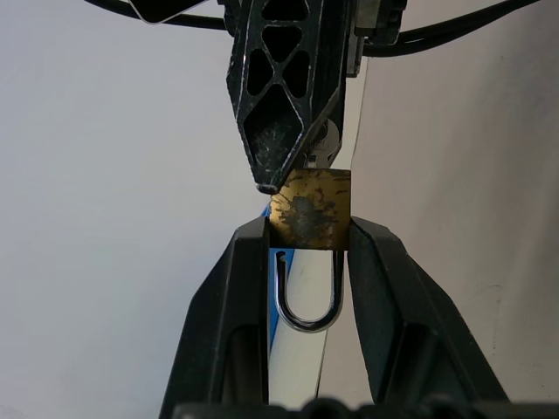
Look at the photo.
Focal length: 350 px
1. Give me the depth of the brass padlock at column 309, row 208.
10.1 centimetres
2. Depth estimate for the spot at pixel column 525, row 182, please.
16.4 centimetres
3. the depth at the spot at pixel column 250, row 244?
8.3 centimetres
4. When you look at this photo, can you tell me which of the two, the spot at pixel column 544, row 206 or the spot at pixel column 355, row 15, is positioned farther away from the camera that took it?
the spot at pixel column 544, row 206
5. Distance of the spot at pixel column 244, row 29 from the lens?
7.9 centimetres
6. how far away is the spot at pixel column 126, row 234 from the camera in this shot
59.9 centimetres
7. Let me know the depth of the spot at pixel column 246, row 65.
7.8 centimetres
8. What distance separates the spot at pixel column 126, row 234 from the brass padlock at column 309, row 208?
57.1 centimetres
